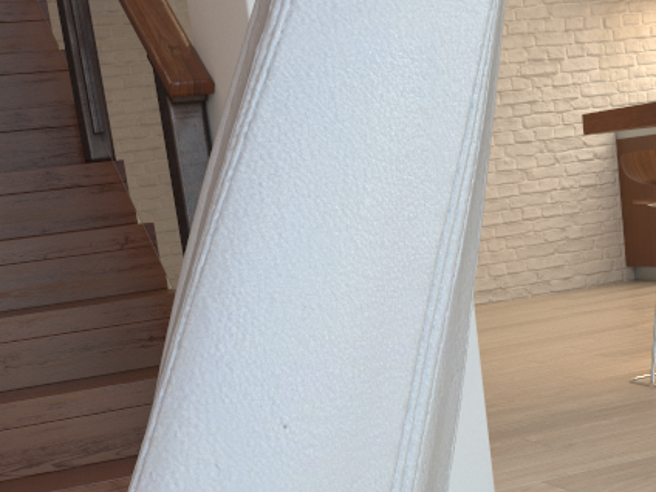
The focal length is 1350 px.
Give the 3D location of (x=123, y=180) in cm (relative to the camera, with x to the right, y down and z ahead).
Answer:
(-59, -18, 411)

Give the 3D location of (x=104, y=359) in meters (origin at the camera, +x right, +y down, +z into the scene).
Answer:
(-0.60, 0.31, 3.74)

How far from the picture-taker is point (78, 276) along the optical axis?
3968 mm

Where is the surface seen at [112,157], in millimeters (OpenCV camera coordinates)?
(-629, -246, 4196)

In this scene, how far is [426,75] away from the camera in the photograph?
71 cm

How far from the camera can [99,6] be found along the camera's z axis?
158 inches

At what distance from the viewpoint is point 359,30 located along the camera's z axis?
2.29ft

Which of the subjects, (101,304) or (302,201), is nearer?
(302,201)

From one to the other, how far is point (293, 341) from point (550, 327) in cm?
591

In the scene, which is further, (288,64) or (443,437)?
(443,437)

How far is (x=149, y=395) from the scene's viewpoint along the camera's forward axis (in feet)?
11.6

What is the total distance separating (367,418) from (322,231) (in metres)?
0.10

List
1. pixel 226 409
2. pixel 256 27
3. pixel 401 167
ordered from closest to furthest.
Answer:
pixel 226 409, pixel 401 167, pixel 256 27

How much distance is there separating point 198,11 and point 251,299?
2738 millimetres

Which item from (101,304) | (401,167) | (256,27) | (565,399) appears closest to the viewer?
(401,167)

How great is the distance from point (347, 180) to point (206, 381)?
12cm

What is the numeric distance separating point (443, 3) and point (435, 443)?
224 mm

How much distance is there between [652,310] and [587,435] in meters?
2.98

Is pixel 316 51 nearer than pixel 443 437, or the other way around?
pixel 316 51

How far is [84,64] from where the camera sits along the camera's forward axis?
4289mm

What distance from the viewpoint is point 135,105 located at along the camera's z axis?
382cm

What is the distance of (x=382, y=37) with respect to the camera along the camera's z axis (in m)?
0.70

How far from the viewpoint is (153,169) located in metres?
3.74
